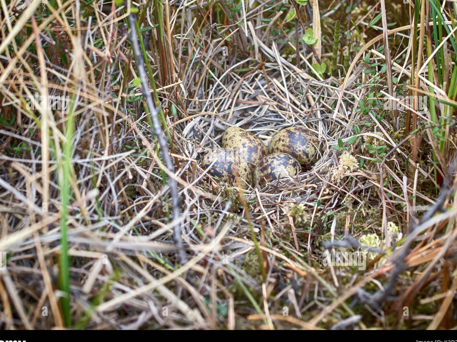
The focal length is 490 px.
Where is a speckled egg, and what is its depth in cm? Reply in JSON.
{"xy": [227, 166], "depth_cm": 37.0}
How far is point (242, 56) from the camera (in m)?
0.448
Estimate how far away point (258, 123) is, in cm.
44.8
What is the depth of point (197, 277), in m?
0.271
